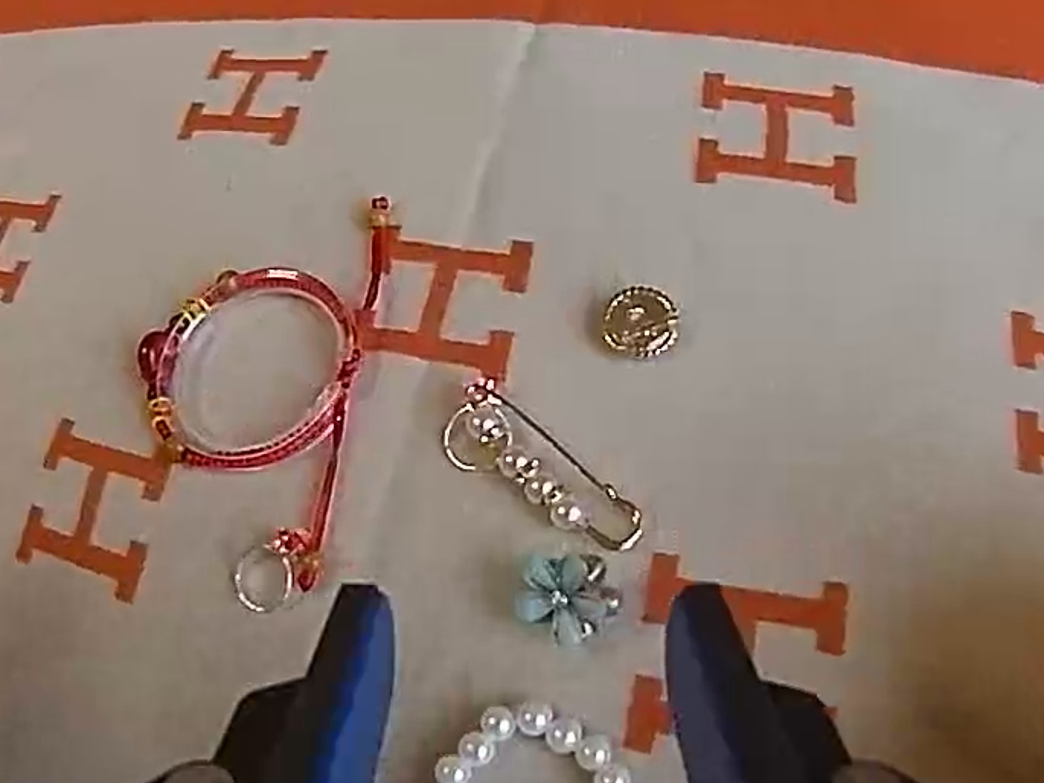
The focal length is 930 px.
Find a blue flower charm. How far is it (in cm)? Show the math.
Position in the image: (563, 593)
Edges: (523, 568), (609, 618)
Size in pixels = √((609 - 523)² + (618 - 568)²) = 99 px
Real size ≈ 2.2 cm
Depth = focal length · real size / size in pixels = 930 · 2.2 / 99 = 20.7 cm
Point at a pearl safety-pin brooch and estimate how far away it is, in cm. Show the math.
Position in the image: (477, 442)
Edges: (457, 408), (621, 552)
Size in pixels = √((621 - 457)² + (552 - 408)²) = 218 px
Real size ≈ 5.4 cm
Depth = focal length · real size / size in pixels = 930 · 5.4 / 218 = 23.0 cm
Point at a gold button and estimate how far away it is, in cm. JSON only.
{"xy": [639, 325], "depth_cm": 23.2}
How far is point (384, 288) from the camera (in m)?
0.253
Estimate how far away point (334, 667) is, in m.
0.101
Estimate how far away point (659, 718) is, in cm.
19.0
